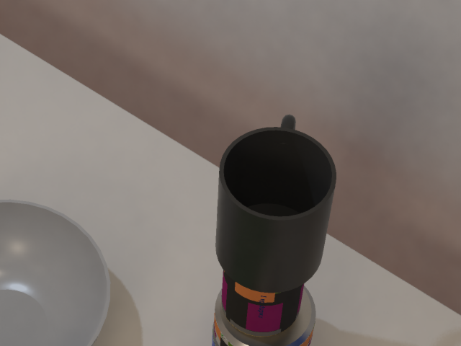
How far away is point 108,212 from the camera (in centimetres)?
110.2

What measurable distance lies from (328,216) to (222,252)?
0.08m

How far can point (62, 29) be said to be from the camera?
53.58 inches

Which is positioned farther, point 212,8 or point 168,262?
point 212,8

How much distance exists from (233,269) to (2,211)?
0.29 meters

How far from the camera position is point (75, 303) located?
1.02m

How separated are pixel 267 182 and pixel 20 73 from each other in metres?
0.45

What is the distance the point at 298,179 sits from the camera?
0.84m

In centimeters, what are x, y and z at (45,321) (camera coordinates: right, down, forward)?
(-16.4, 13.1, 102.0)

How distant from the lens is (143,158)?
1143mm

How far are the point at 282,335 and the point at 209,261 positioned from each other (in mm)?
148

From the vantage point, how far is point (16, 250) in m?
1.04

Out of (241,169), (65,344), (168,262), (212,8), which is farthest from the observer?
(212,8)

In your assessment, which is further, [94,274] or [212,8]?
[212,8]

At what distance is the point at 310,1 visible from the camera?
1.06m

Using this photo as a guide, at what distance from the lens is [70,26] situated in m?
1.34

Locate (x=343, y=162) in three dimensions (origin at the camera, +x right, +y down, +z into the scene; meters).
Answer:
(0.116, -0.011, 1.187)
